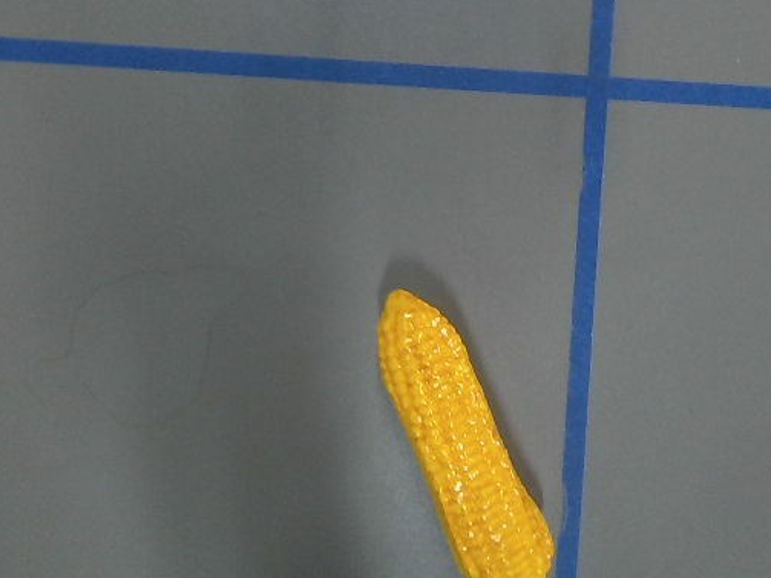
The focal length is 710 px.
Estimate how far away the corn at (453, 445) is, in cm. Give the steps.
True size: about 3.6 cm
Edges: (418, 460), (497, 427)
Size in the image = sqrt((497 - 418)^2 + (460 - 427)^2) = 86 px
Distance from the camera = focal length * true size / size in the image = 710 * 3.6 / 86 = 29.7 cm
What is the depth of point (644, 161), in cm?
32.2
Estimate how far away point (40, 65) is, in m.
0.305
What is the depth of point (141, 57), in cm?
30.6
